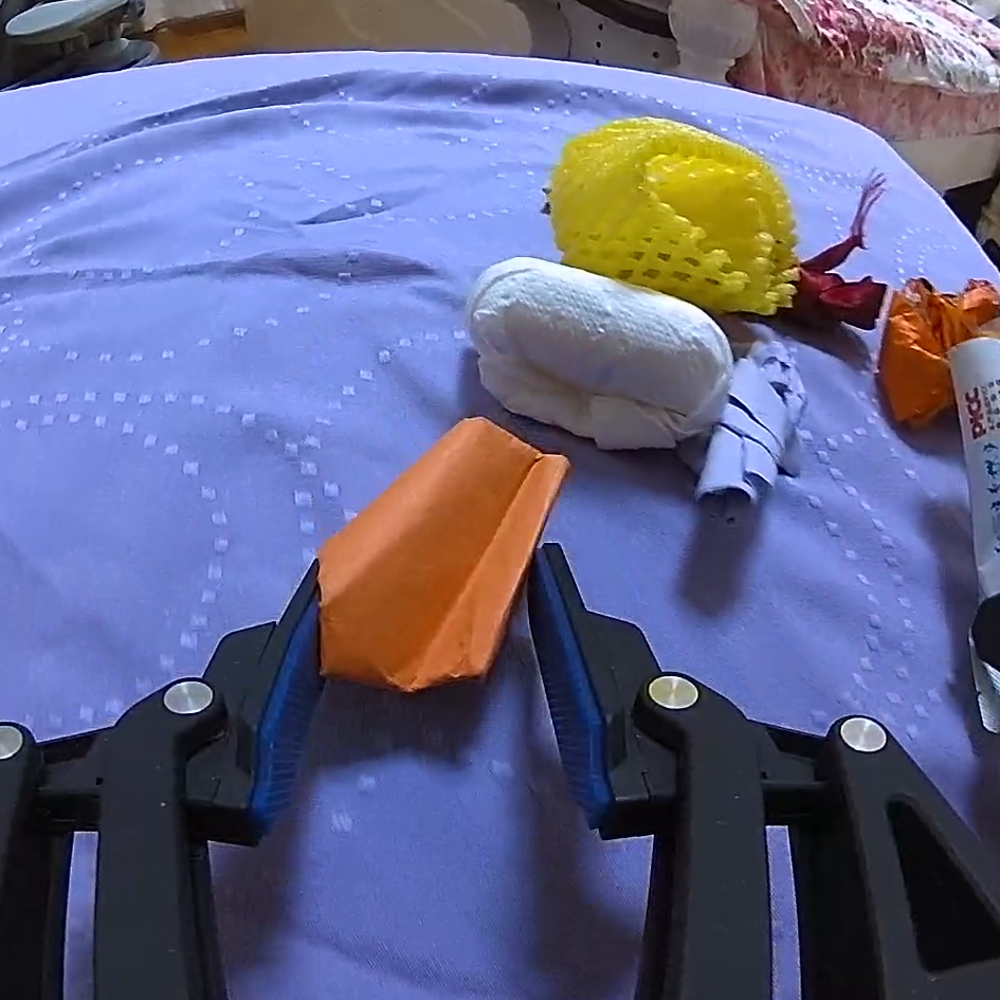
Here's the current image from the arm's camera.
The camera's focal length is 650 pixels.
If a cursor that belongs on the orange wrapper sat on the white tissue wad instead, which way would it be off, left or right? left
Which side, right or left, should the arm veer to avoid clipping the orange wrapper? left
